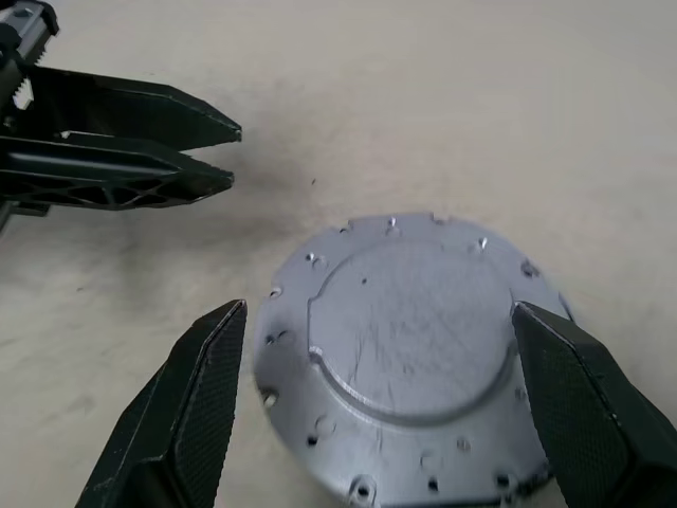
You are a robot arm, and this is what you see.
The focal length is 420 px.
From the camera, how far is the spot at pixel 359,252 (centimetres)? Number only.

13.5

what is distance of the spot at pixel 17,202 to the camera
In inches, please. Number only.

5.4

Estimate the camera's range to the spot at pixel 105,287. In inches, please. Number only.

6.9

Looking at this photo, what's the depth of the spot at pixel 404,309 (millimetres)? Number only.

117

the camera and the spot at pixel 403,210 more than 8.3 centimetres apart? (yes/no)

yes

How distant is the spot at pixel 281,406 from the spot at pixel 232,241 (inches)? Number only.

3.7

